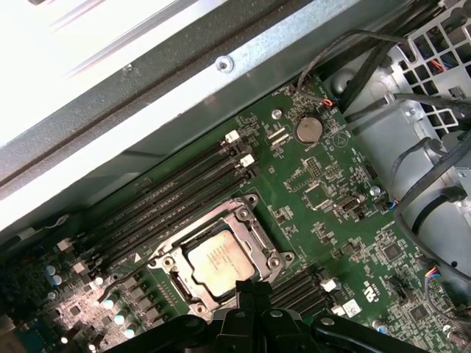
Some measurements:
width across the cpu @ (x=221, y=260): 45 millimetres
